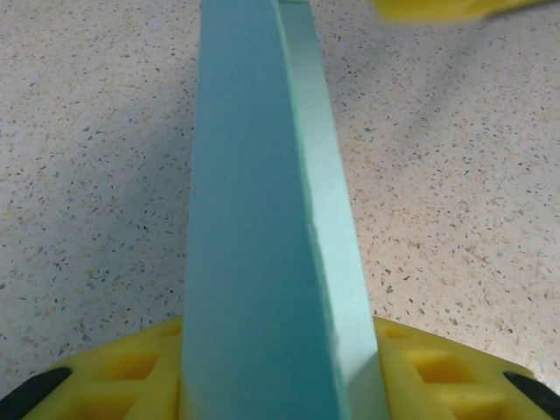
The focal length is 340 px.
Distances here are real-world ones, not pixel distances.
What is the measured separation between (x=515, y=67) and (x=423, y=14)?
239 mm

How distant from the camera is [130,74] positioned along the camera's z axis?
259 millimetres

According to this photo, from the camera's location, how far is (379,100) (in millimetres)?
247

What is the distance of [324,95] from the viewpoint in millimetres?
102

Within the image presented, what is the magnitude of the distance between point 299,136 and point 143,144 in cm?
17.2

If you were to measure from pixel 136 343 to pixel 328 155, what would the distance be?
64mm

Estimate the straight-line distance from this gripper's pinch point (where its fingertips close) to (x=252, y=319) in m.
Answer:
0.03

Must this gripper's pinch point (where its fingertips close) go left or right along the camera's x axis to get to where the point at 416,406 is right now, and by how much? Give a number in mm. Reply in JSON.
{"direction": "right", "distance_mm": 21}

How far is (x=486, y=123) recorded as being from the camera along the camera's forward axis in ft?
0.78

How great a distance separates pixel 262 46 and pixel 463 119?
0.631ft

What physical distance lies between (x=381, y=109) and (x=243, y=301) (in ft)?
0.70

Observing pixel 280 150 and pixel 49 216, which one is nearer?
pixel 280 150

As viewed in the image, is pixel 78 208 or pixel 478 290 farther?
pixel 78 208

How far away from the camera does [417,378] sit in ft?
0.20

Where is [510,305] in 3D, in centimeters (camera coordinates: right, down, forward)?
(11.9, 5.0, 17.4)

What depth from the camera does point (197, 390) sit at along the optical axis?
0.06 m

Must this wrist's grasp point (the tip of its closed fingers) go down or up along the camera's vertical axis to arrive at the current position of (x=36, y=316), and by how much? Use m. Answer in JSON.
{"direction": "down", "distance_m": 0.020}

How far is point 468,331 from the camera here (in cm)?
16.8

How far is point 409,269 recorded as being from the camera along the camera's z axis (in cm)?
18.4

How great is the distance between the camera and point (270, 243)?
70 millimetres

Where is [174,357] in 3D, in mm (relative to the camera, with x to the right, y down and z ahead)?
(-21, 30, 68)

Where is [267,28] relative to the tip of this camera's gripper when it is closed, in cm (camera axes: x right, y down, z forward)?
(-0.5, -9.1, 1.4)

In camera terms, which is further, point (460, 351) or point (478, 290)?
point (478, 290)

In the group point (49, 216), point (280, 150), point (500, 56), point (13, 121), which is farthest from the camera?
point (500, 56)

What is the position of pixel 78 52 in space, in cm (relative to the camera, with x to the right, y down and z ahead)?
(-16.3, -12.7, 27.2)

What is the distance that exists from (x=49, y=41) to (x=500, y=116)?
0.36 m

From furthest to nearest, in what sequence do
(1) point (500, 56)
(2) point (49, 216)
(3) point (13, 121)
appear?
(1) point (500, 56), (3) point (13, 121), (2) point (49, 216)
